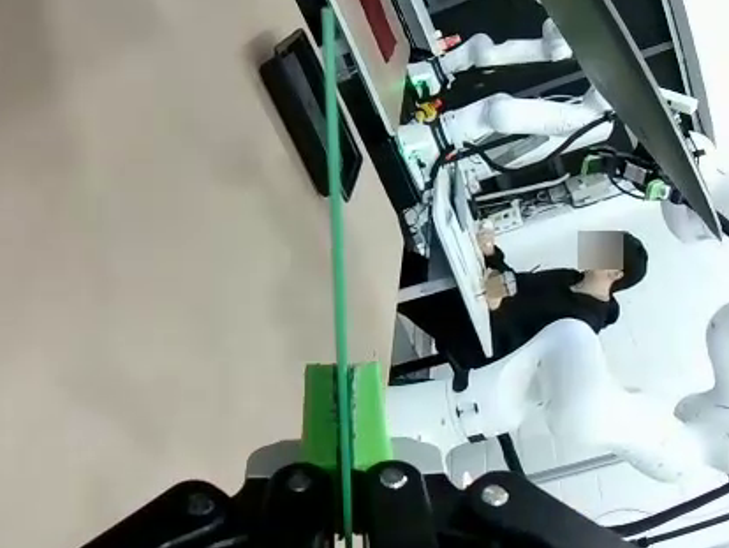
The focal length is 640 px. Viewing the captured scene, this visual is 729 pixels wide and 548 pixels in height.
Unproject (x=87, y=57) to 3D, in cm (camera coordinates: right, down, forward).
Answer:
(-17.9, -13.7, 36.7)

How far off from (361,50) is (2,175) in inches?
63.53

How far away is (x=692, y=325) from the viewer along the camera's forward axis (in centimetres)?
365.5

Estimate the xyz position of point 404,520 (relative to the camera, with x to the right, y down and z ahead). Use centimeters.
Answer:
(0.6, 3.9, 9.7)

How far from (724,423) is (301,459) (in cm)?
103.4

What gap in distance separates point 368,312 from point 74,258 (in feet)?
1.52

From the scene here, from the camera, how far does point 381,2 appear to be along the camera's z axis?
2359mm

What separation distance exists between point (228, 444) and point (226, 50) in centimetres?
37.1

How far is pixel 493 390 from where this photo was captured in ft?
3.09

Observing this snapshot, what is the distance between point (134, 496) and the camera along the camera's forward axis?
0.31 metres

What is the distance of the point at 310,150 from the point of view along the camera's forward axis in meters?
0.68

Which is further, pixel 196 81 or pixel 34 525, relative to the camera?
pixel 196 81

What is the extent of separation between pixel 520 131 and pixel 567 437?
3.955 feet

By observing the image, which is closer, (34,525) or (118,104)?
(34,525)

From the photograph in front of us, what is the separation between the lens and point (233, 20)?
608 millimetres

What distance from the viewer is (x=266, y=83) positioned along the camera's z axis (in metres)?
0.64

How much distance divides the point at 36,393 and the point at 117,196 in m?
0.14

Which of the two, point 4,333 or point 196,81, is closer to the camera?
point 4,333

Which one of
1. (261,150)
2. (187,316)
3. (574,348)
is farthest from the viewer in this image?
(574,348)

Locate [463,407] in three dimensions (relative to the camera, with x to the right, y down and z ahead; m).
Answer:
(0.151, 0.203, 0.947)

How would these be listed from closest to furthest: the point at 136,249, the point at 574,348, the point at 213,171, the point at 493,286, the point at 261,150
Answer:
the point at 136,249, the point at 213,171, the point at 261,150, the point at 574,348, the point at 493,286

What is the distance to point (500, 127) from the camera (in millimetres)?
1842

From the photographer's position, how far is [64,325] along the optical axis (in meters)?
0.30
